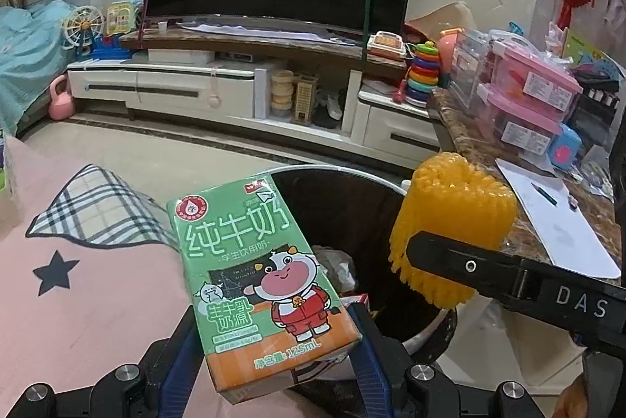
Operator: To grasp the milk carton, what opening width is needed?
Robot: 4.4 centimetres
Operator: Estimate depth: the milk carton.
Robot: Its depth is about 10.4 centimetres.
